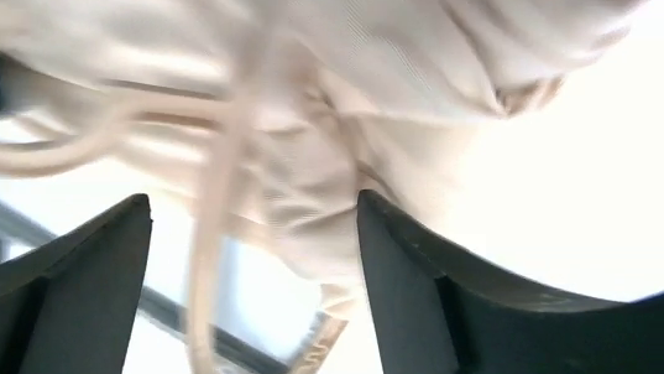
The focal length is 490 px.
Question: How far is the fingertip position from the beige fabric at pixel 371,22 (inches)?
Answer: 3.2 inches

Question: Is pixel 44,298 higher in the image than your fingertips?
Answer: no

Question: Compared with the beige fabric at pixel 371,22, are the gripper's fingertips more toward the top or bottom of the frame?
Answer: bottom

